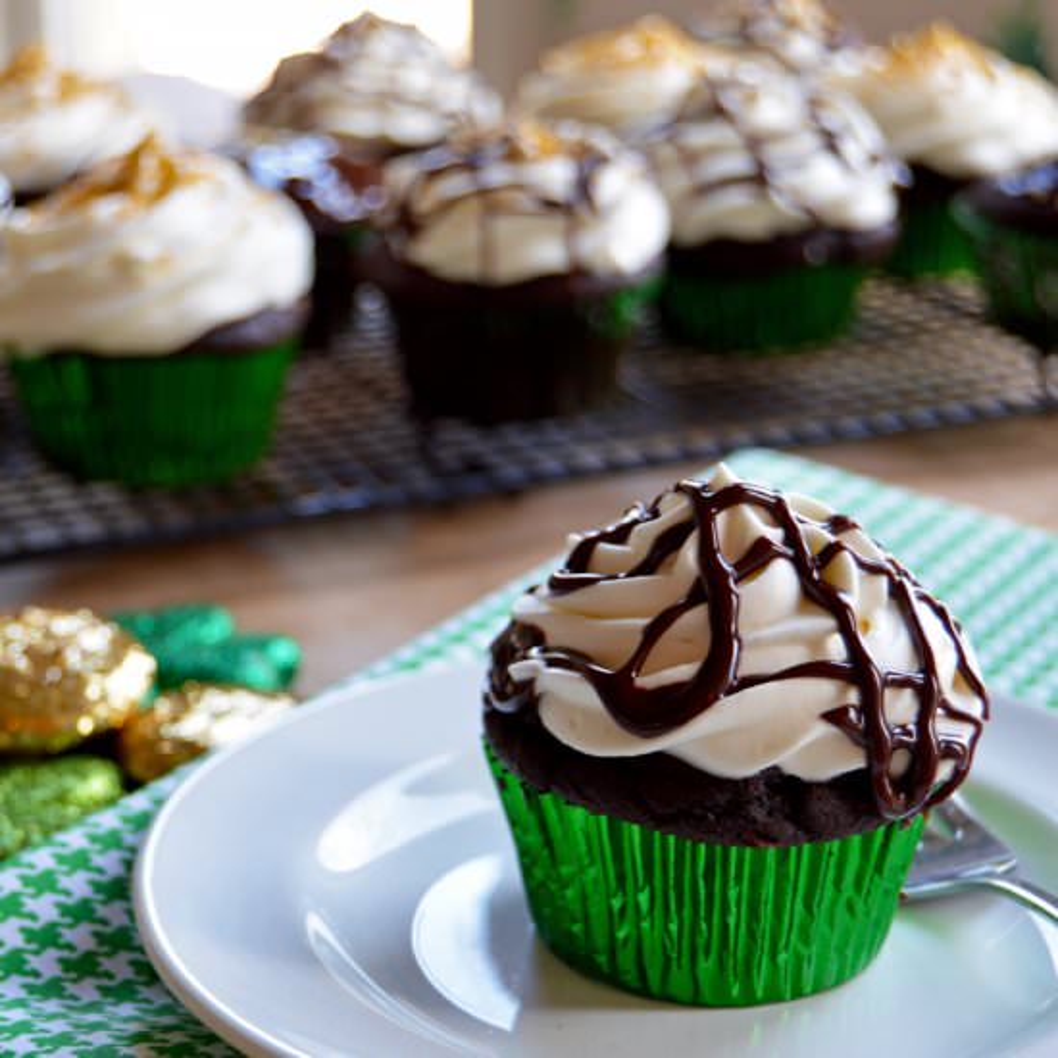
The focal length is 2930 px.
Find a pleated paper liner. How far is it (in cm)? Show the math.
Position in the image: (703, 901)
Edges: (522, 874), (887, 928)
Apparent size = √((887 - 522)² + (928 - 874)²) = 369 px
True size ≈ 5.4 cm
Depth = focal length · true size / apparent size = 2930 · 5.4 / 369 = 42.9 cm
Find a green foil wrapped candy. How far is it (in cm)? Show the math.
Position in the image: (212, 649)
Edges: (116, 620), (297, 670)
Apparent size = √((297 - 116)² + (670 - 620)²) = 188 px
True size ≈ 3.6 cm
Depth = focal length · true size / apparent size = 2930 · 3.6 / 188 = 56.1 cm
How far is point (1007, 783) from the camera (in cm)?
46.1
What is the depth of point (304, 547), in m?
0.658
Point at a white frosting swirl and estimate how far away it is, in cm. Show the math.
Position in the image: (764, 651)
Edges: (514, 616), (972, 662)
Apparent size = √((972 - 514)² + (662 - 616)²) = 460 px
True size ≈ 6.5 cm
Depth = focal length · true size / apparent size = 2930 · 6.5 / 460 = 41.4 cm
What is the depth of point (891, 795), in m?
0.410
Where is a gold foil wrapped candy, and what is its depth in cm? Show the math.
Position in the image: (195, 726)
Edges: (120, 753), (289, 695)
Apparent size = √((289 - 120)² + (753 - 695)²) = 179 px
True size ≈ 3.2 cm
Depth = focal length · true size / apparent size = 2930 · 3.2 / 179 = 52.4 cm
